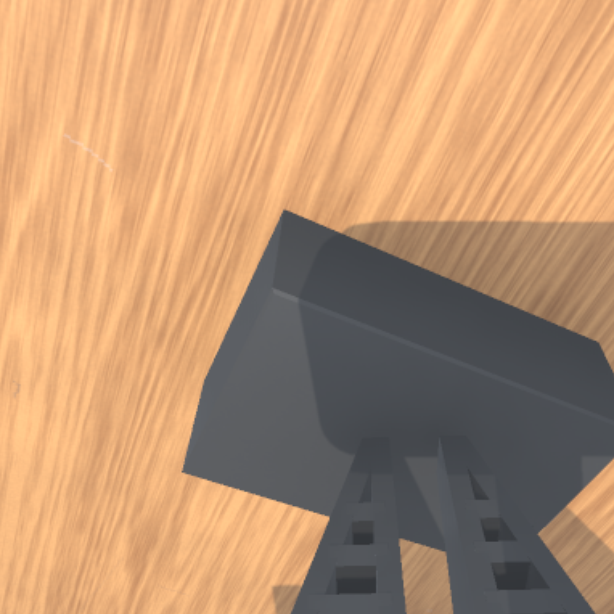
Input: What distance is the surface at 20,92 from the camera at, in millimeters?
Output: 119 millimeters
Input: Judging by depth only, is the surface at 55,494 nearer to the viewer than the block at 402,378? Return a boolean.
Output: false
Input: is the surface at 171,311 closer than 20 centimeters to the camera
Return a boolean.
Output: true
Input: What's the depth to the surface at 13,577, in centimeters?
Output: 19.6 centimeters
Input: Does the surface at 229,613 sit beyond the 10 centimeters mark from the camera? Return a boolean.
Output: true
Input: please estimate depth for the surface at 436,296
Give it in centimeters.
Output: 12.7 centimeters
